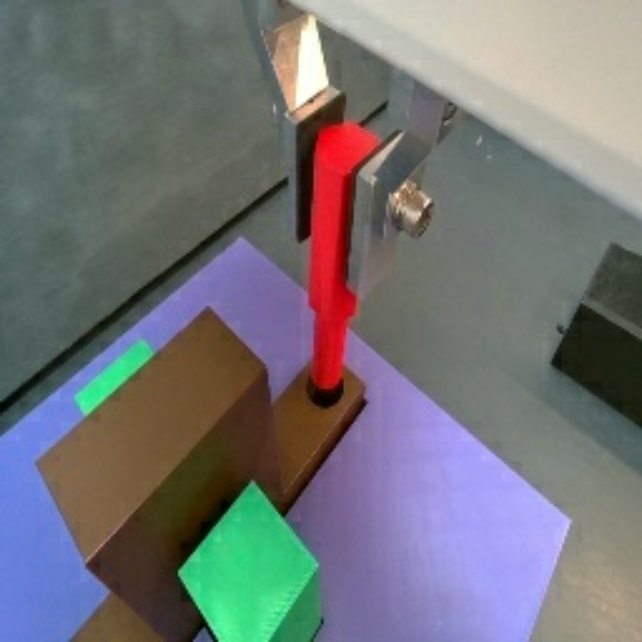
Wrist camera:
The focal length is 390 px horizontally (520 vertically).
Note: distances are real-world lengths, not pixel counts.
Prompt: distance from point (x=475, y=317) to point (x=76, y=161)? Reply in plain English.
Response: The segment joining point (x=475, y=317) and point (x=76, y=161) has a length of 0.325 metres.

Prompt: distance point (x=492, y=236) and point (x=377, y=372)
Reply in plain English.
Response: The actual distance between point (x=492, y=236) and point (x=377, y=372) is close to 0.210 metres.

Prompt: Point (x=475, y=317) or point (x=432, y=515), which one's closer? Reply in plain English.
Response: Weighing point (x=432, y=515) against point (x=475, y=317) for camera distance, the nearer is point (x=432, y=515).

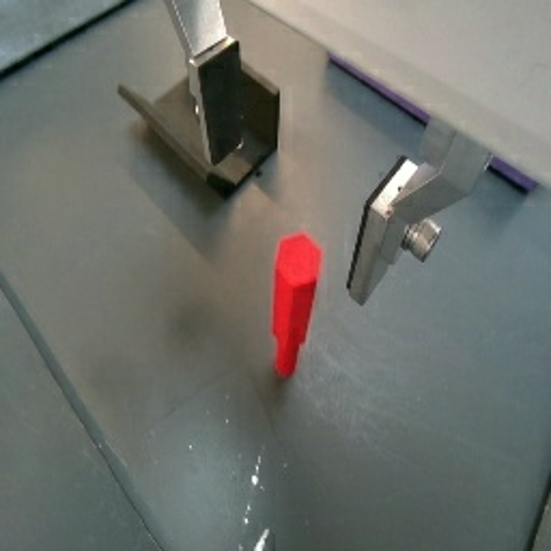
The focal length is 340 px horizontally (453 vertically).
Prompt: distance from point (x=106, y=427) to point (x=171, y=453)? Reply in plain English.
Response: The segment joining point (x=106, y=427) and point (x=171, y=453) has a length of 0.046 metres.

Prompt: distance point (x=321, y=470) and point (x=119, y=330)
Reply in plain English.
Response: The actual distance between point (x=321, y=470) and point (x=119, y=330) is close to 0.159 metres.

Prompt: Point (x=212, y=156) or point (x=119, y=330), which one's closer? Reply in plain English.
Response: Weighing point (x=119, y=330) against point (x=212, y=156) for camera distance, the nearer is point (x=212, y=156).

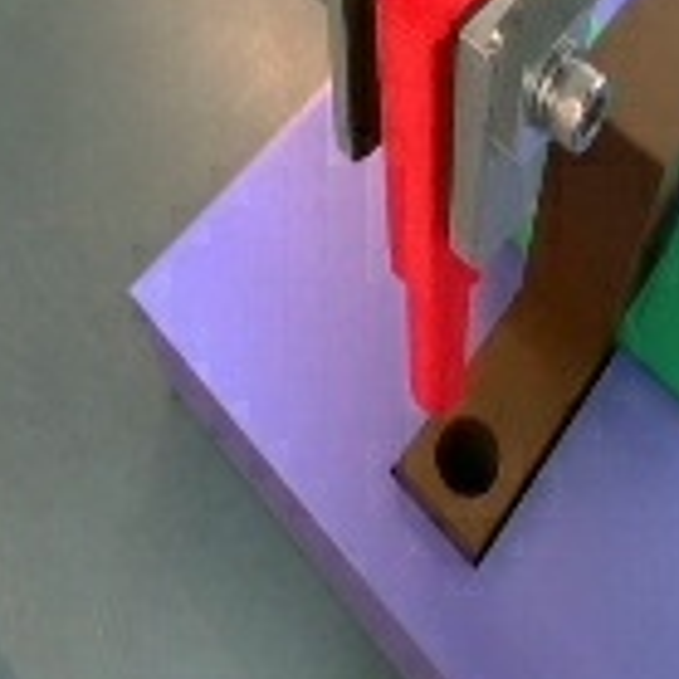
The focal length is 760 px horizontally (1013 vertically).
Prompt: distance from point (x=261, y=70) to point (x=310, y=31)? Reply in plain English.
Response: The segment joining point (x=261, y=70) and point (x=310, y=31) has a length of 0.029 metres.

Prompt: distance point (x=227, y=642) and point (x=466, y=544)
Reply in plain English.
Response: The actual distance between point (x=227, y=642) and point (x=466, y=544) is close to 0.099 metres.

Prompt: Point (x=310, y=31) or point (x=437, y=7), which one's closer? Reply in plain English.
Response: Weighing point (x=437, y=7) against point (x=310, y=31) for camera distance, the nearer is point (x=437, y=7).

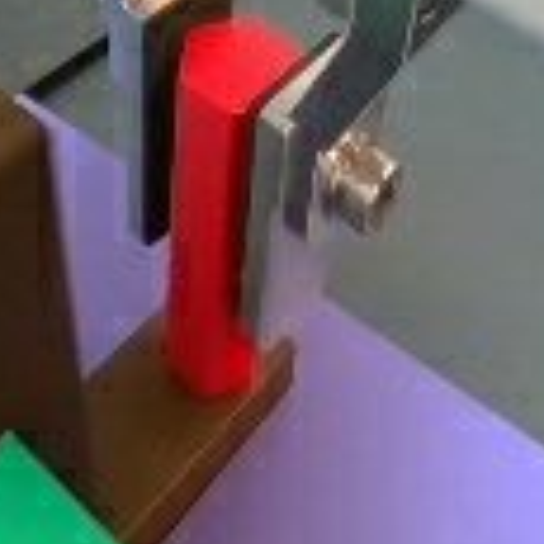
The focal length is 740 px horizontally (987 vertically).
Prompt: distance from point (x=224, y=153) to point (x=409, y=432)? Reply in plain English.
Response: The segment joining point (x=224, y=153) and point (x=409, y=432) has a length of 0.069 metres.

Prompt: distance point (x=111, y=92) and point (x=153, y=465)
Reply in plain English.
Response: The actual distance between point (x=111, y=92) and point (x=153, y=465) is close to 0.238 metres.

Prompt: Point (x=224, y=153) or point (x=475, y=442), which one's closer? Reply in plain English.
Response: Weighing point (x=475, y=442) against point (x=224, y=153) for camera distance, the nearer is point (x=224, y=153).

